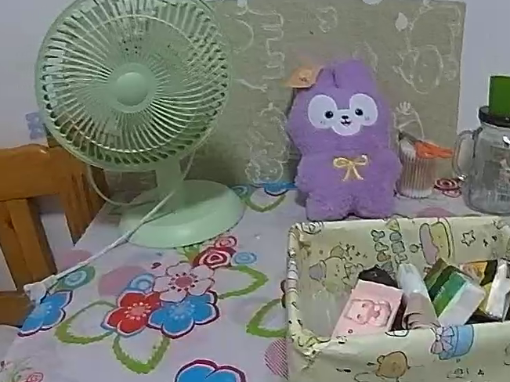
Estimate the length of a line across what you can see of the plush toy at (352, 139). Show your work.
True size: about 12.1 cm
Edge pixels: (299, 148), (390, 134)
Size in the image = sqrt((390 - 299)^2 + (148 - 134)^2) = 92 px
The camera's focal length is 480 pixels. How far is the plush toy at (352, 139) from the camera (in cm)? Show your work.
Depth = focal length * true size / size in the image = 480 * 12.1 / 92 = 63.1 cm
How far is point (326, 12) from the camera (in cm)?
61.2
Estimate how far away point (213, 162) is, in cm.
71.7
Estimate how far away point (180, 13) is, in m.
0.417
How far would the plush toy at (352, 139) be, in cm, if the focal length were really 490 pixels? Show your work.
Depth = focal length * true size / size in the image = 490 * 12.1 / 92 = 64.4 cm
